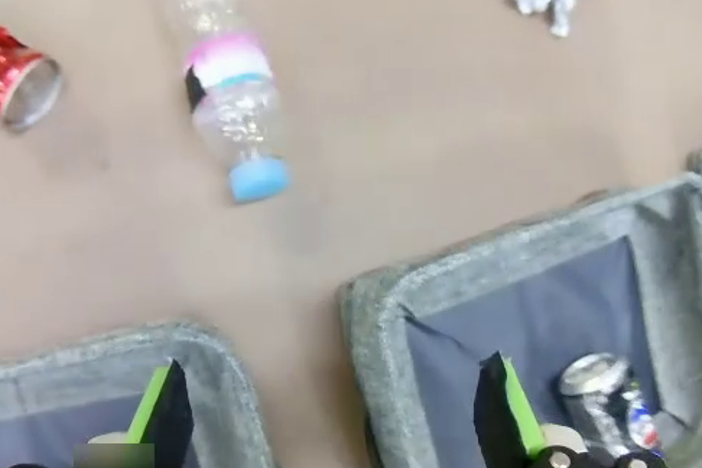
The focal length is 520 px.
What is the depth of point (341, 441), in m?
0.315
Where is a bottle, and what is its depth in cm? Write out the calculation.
Location: (233, 96)
Edges: (185, 81), (267, 63)
Apparent span = √((267 − 185)² + (81 − 63)²) = 84 px
Physical span ≈ 4.9 cm
Depth = focal length × physical span ÷ apparent span = 520 × 4.9 ÷ 84 = 30.3 cm
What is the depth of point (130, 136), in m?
0.323
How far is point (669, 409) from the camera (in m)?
0.345
